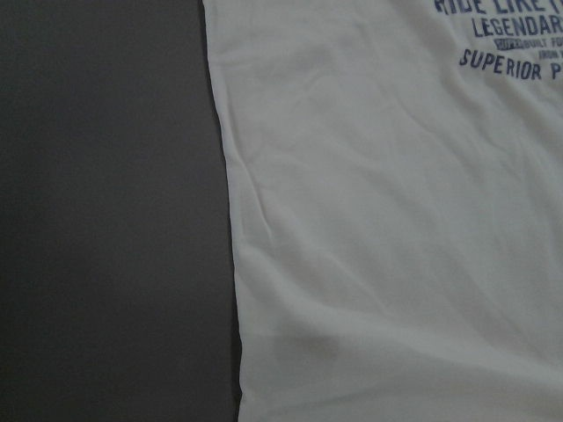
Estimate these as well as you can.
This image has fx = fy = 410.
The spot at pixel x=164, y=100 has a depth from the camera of 22 cm.
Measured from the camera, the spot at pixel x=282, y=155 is 22 cm away.
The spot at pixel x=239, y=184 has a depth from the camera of 21 cm.
